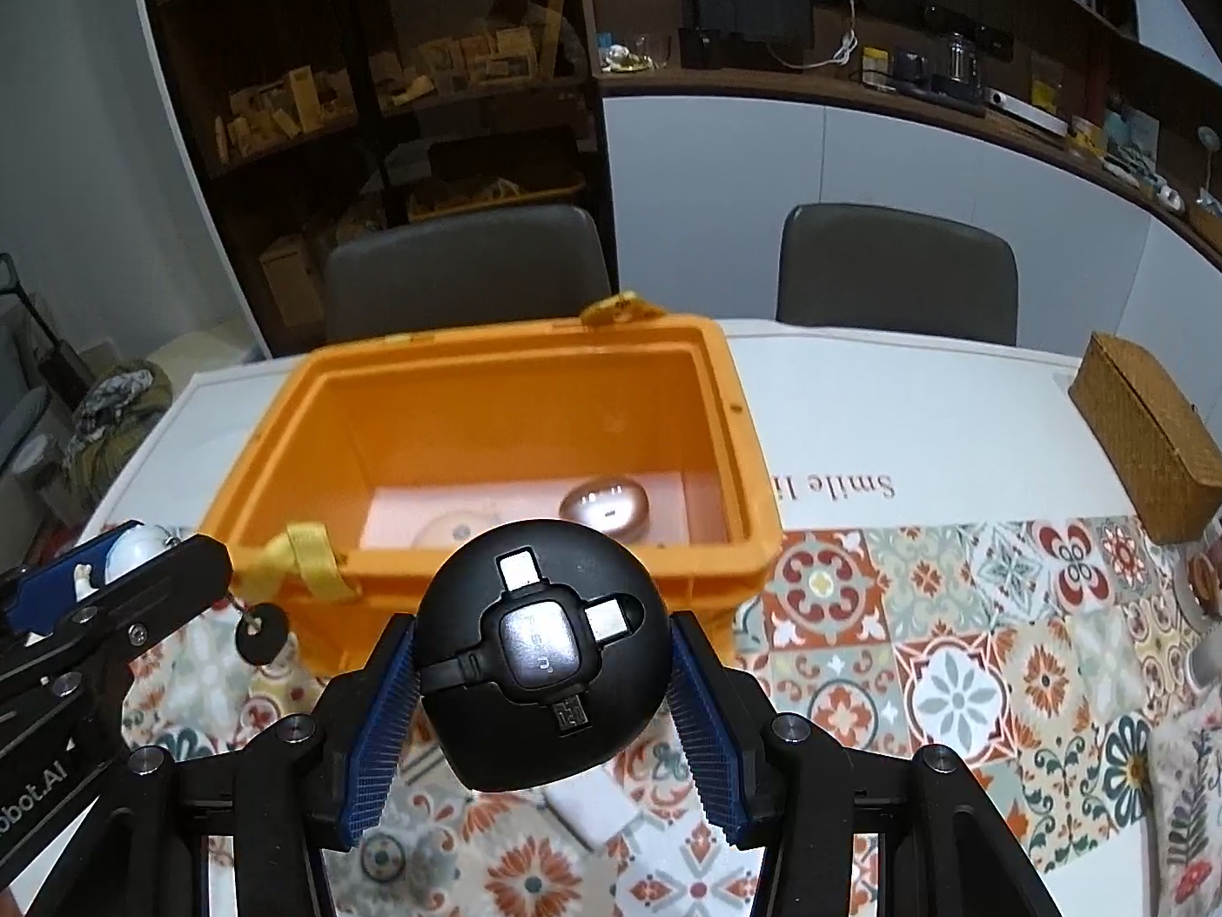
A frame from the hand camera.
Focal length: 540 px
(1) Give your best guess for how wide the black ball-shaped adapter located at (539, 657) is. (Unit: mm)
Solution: Approximately 51 mm.
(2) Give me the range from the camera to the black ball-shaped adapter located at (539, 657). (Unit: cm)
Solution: Its depth is about 9.7 cm.
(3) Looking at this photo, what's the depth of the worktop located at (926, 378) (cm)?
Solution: About 47.5 cm.
